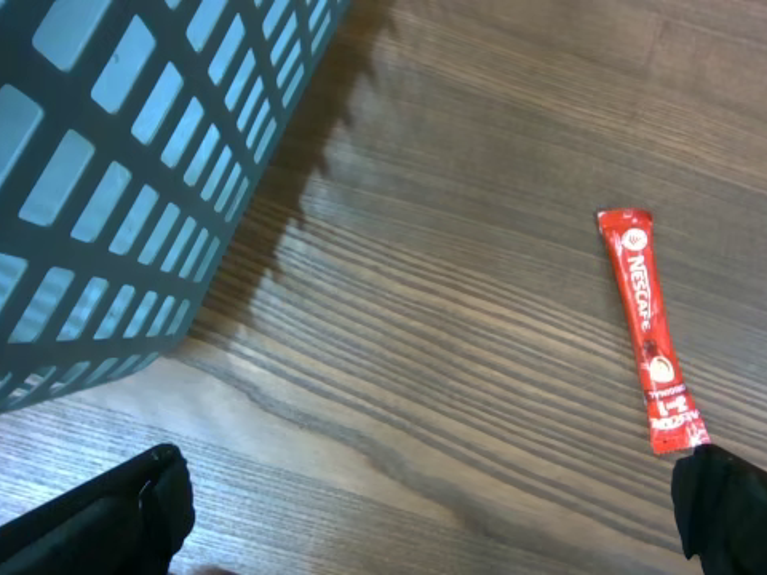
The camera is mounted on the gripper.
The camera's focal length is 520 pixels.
<question>how far is the grey basket at [111, 103] off the gripper centerline, left or right? Report lengths in m.</question>
<answer>Left: 0.095 m</answer>
<question>Compute the distance along the gripper's forward axis from the finger tips to the grey basket at [111, 103]. Report lengths in m.</question>
<answer>0.086 m</answer>
<question>wrist cam says up or down from the gripper axis for the grey basket at [111, 103]?</question>
<answer>Up</answer>
